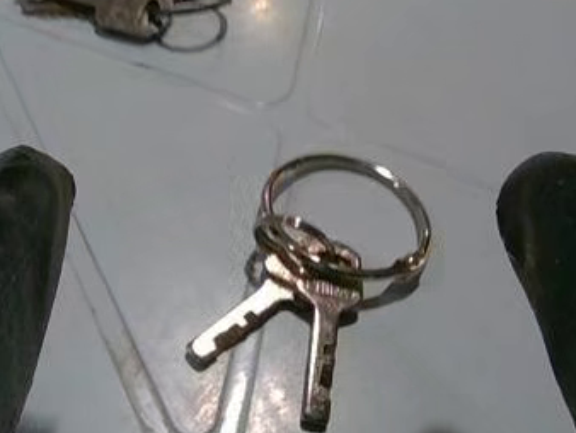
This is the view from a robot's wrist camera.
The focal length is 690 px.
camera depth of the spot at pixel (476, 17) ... 23.9 cm.
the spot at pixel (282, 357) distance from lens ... 15.0 cm.
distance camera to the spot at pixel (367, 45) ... 22.1 cm.
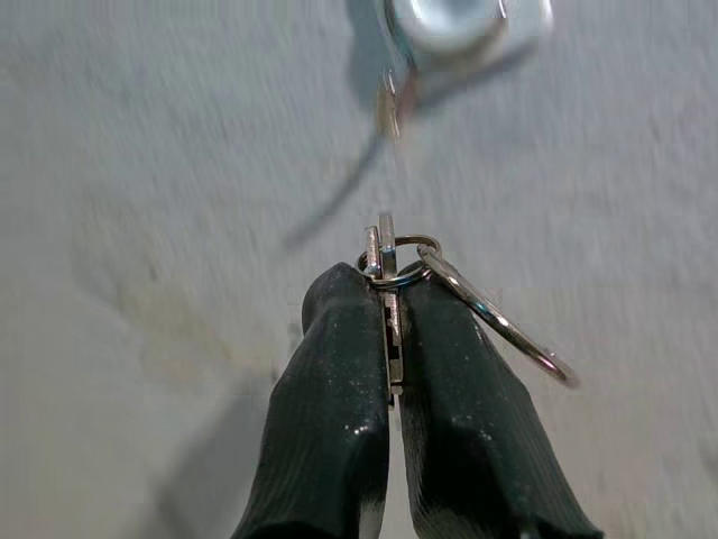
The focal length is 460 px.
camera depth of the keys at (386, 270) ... 9.4 cm.
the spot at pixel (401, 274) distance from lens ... 9.4 cm.
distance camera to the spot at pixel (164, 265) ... 17.3 cm.
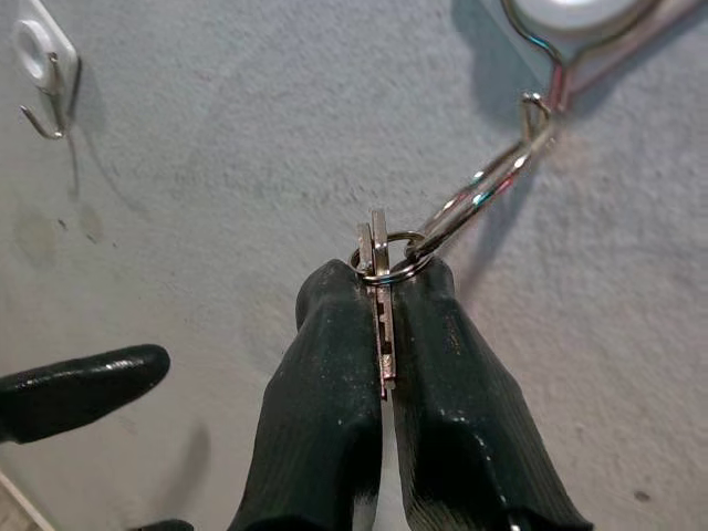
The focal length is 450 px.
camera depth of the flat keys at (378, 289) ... 9.2 cm.
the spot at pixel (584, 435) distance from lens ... 12.7 cm.
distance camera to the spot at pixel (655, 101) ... 8.8 cm.
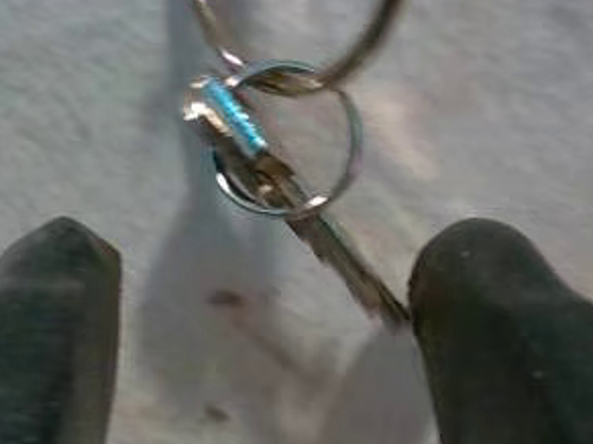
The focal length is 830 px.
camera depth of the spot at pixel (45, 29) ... 12.1 cm.
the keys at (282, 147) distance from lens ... 11.7 cm.
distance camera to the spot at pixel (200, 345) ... 13.8 cm.
